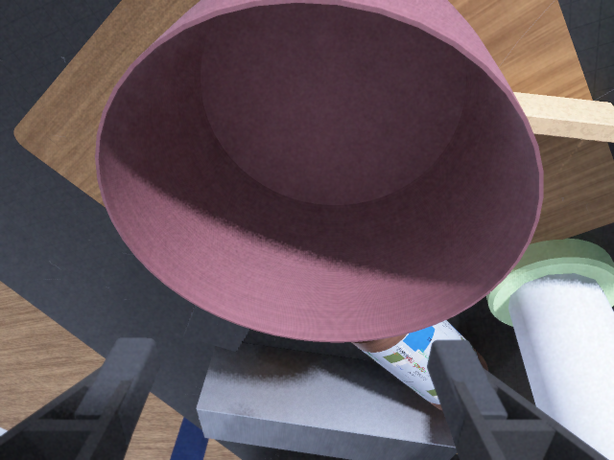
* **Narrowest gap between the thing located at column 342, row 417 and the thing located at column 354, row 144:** 8.1 in
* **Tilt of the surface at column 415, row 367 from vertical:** 77 deg
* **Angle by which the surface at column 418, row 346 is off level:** 38 deg
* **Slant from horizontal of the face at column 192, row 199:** 86 deg
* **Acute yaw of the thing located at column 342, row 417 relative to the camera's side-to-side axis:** 4 deg
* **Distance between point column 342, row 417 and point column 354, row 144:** 10.8 in
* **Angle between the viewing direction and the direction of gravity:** 45 deg
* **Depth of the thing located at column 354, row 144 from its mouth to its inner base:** 4.1 in
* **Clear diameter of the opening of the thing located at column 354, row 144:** 6.5 in
